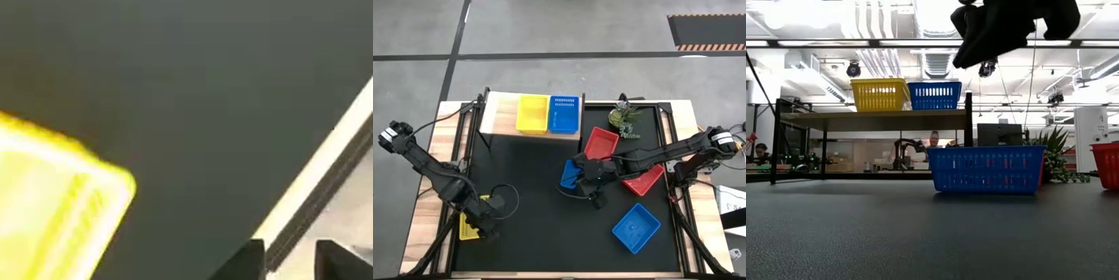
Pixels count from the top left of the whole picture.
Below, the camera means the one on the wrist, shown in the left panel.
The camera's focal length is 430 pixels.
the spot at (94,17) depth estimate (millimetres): 219
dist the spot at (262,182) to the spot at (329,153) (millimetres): 53
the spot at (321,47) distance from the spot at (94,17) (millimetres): 131
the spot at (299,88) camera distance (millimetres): 267
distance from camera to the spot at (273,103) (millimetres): 266
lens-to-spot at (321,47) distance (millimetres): 261
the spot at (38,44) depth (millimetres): 217
